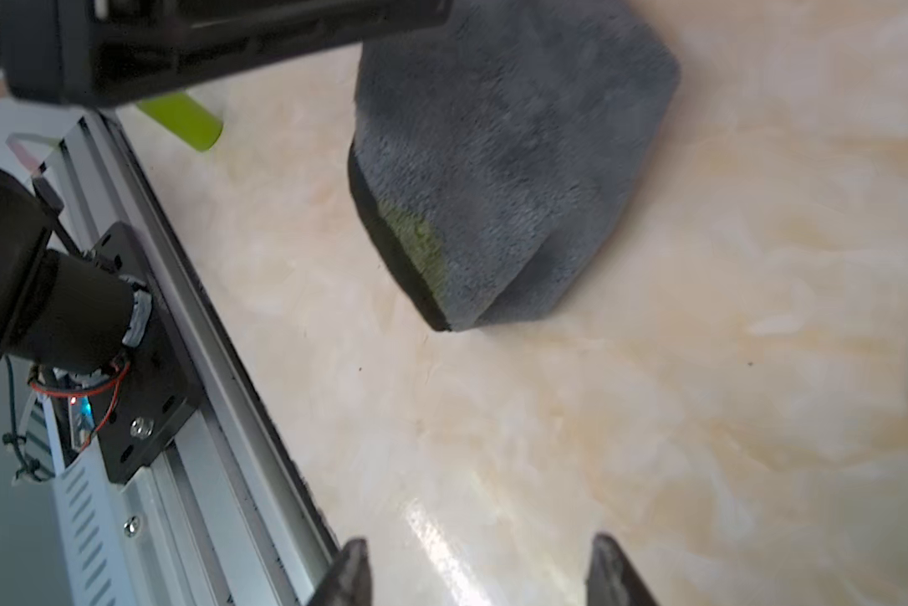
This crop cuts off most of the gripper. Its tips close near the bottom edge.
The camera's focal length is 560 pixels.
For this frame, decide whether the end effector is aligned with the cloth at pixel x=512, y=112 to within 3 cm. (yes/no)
no
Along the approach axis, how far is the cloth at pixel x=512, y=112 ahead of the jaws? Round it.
14 cm
